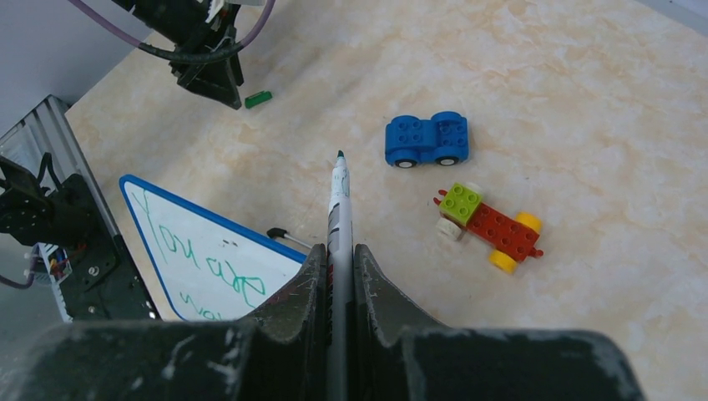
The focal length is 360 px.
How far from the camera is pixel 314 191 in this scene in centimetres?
46.8

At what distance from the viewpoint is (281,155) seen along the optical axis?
49.7 cm

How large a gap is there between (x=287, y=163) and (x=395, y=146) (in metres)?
0.158

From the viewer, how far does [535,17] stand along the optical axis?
451 mm

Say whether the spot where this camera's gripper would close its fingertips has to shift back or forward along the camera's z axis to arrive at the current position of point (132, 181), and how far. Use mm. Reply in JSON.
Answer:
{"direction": "forward", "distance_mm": 164}

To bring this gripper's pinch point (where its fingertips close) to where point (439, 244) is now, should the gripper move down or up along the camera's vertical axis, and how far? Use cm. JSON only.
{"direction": "down", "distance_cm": 2.5}

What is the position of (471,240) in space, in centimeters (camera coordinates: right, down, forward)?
(12.9, 4.0, 39.7)

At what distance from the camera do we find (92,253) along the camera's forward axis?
0.530 meters

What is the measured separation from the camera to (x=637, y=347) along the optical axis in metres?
0.329

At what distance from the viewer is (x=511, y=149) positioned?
1.353ft

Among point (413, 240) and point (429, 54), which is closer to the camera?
point (413, 240)

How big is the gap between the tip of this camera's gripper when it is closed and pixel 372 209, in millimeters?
291

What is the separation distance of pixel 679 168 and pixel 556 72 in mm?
162

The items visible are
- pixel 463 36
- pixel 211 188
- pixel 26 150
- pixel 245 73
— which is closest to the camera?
pixel 463 36

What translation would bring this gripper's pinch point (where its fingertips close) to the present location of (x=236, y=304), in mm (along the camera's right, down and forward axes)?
(-107, 75, 189)

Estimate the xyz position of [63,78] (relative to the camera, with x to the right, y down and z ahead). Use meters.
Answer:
(-0.547, -0.234, 0.671)

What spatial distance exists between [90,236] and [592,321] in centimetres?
66.2

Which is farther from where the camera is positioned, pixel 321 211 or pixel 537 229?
pixel 321 211

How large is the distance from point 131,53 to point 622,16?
0.761 meters

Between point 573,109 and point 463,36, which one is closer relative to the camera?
point 573,109

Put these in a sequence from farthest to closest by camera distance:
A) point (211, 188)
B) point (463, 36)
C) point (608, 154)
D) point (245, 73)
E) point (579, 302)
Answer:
point (245, 73) > point (211, 188) > point (463, 36) > point (608, 154) > point (579, 302)

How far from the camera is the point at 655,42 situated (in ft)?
1.318

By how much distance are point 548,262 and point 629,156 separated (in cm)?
14.2

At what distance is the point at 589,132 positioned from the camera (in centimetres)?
39.4

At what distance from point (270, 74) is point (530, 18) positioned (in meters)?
0.363

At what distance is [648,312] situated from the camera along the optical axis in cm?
33.4

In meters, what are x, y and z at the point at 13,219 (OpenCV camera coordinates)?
(-0.422, 0.020, 0.442)
